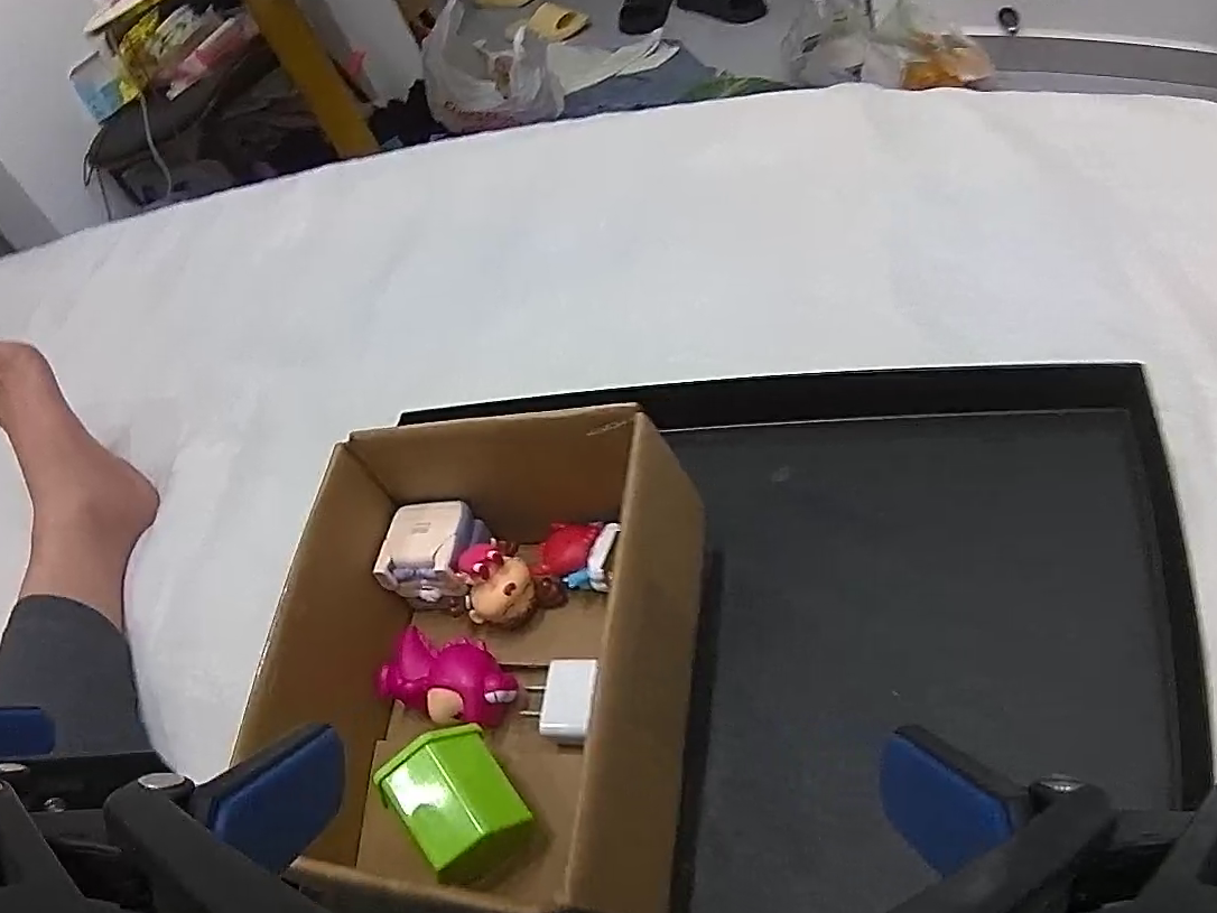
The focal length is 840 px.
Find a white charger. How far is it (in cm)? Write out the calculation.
Position in the image: (564, 718)
Opposite edges: (551, 740), (565, 660)
Span in pixels = sqrt((565 - 551)^2 + (740 - 660)^2) = 81 px
Physical span: about 3.6 cm
Distance = focal length * physical span / span in pixels = 840 * 3.6 / 81 = 37.3 cm
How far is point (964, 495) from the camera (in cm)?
38.2
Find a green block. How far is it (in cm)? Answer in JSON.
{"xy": [452, 794], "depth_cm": 31.7}
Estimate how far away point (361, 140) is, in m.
1.36
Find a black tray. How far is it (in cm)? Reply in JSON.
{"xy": [956, 551], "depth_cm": 37.0}
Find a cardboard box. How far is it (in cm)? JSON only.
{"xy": [601, 799], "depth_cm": 26.4}
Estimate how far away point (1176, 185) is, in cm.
44.3
